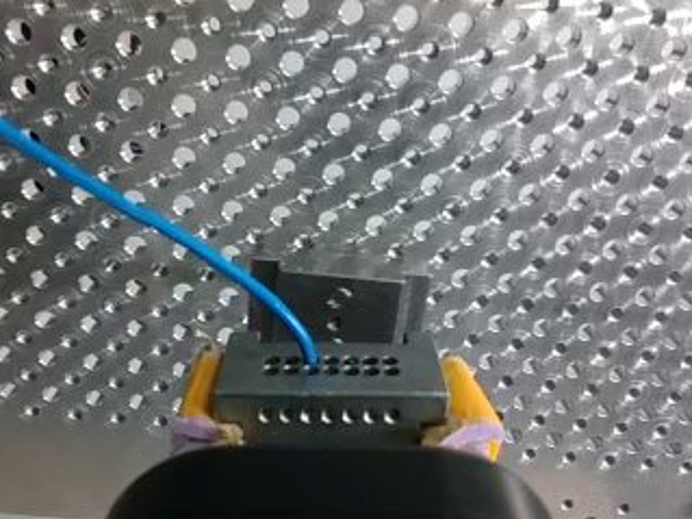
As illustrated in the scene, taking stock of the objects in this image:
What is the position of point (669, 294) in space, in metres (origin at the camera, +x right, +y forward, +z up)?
(0.141, 0.291, -0.015)

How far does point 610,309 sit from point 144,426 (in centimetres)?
22.3

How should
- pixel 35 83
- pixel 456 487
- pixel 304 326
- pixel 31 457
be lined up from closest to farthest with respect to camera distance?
pixel 456 487
pixel 304 326
pixel 35 83
pixel 31 457

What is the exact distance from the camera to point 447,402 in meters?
0.12

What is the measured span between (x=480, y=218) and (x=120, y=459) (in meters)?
0.21

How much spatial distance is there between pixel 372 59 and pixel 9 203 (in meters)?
0.16

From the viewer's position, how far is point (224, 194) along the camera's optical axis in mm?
266

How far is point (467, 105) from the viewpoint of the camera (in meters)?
0.26

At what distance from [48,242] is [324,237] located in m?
0.12

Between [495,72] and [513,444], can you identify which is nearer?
[495,72]

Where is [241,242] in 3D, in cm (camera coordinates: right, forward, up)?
(-4.4, 27.5, 0.7)

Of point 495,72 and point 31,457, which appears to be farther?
point 31,457

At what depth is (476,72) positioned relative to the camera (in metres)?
0.25

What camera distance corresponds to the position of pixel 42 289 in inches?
11.03

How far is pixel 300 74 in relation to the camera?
9.79 inches

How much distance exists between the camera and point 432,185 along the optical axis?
0.27m

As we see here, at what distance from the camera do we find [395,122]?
257 millimetres

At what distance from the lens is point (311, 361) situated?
129 millimetres

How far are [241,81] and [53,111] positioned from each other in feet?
0.24

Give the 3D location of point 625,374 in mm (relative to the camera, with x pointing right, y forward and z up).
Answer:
(130, 308, -54)

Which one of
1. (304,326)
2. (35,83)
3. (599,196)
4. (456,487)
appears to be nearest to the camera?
(456,487)

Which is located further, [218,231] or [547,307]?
[547,307]
